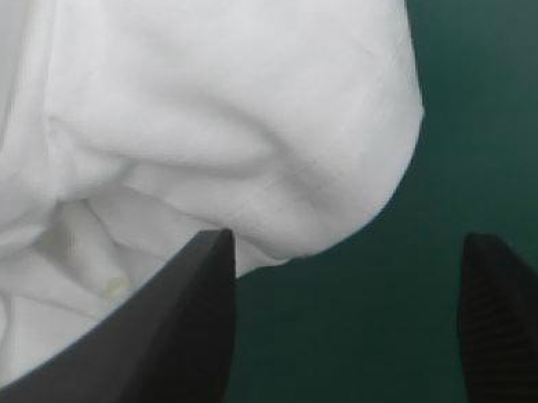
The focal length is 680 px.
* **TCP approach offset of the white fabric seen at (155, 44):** 3 inches
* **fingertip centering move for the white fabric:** left by 2 inches / up by 1 inch
